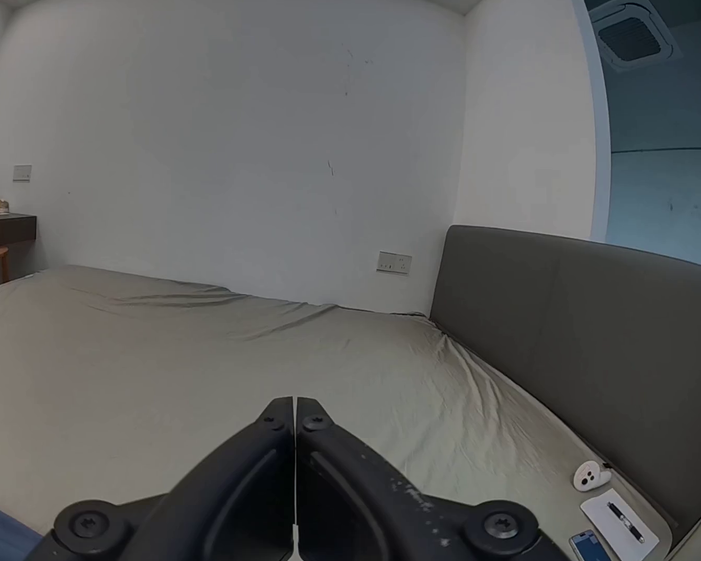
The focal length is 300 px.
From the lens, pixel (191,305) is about 40.9 inches away.
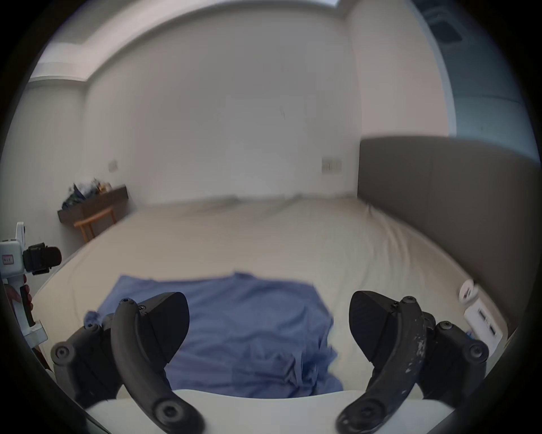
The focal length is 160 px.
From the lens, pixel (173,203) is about 50.8 inches away.
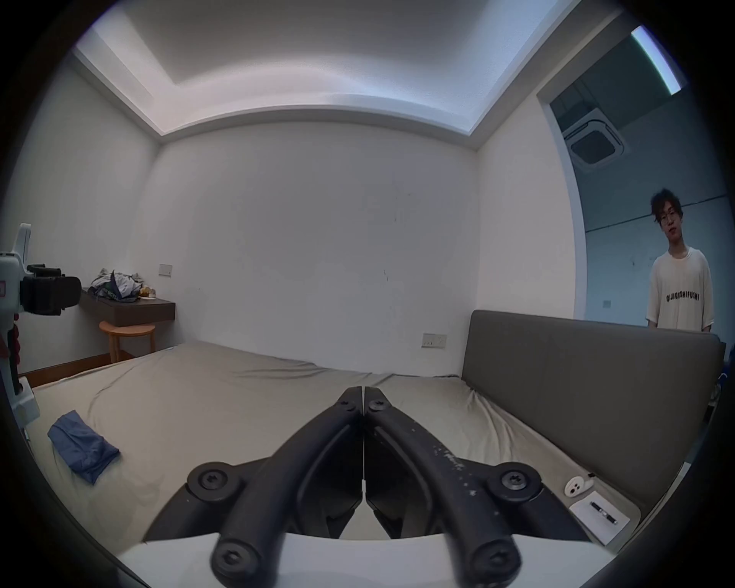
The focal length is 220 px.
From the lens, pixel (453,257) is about 57.7 inches away.
